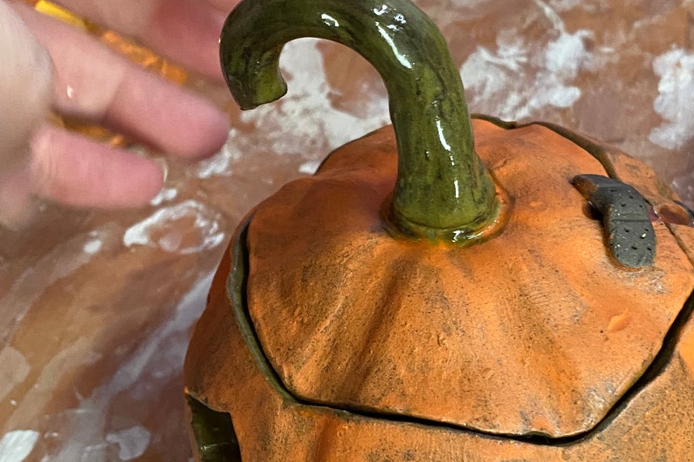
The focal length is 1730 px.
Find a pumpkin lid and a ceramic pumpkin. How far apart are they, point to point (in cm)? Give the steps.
Pumpkin lid: pixel (447, 240), depth ≈ 35.1 cm
Ceramic pumpkin: pixel (461, 352), depth ≈ 34.0 cm
Gap in the image plane ≈ 2.3 cm
Depth gap = 35.1 − 34.0 = 1.1 cm
Straight-line distance = √(gap in the image plane² + depth gap²) = √(2.3² + 1.1²) = 2.5 cm
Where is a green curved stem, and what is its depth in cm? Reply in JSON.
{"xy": [403, 70], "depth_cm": 32.9}
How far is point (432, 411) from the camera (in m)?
0.338
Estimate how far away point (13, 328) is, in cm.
47.2
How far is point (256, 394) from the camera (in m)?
0.354
